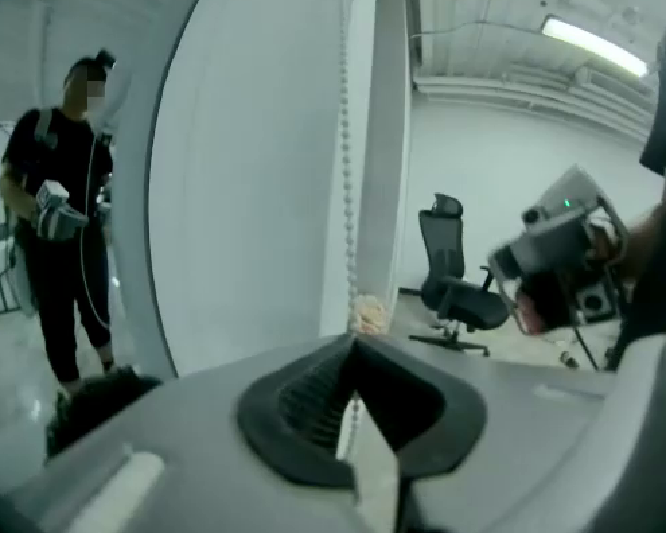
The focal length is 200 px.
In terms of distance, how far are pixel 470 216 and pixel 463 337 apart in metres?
1.321

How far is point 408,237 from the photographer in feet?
7.434

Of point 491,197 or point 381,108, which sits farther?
point 491,197

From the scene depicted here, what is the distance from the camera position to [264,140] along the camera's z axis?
152 mm

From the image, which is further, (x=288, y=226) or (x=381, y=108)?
(x=381, y=108)

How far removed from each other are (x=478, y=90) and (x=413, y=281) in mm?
2296

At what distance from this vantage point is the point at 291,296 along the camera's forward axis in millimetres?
186

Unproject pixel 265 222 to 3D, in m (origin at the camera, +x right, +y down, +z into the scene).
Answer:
(-0.061, -0.038, 0.176)

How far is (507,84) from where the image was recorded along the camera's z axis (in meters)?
1.068

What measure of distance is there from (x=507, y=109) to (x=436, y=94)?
912mm

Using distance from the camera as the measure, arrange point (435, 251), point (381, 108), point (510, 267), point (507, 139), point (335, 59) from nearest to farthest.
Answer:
point (510, 267) < point (335, 59) < point (381, 108) < point (435, 251) < point (507, 139)

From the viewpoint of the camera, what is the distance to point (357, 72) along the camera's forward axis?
136 mm

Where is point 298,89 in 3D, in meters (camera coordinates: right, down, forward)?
(-0.033, -0.152, 0.135)

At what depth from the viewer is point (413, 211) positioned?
2.170 metres

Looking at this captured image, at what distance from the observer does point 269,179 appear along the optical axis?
16.3 cm

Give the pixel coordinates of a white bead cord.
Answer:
(346, 148)

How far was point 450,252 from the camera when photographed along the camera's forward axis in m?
1.274

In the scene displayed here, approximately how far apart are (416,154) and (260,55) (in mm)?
2387
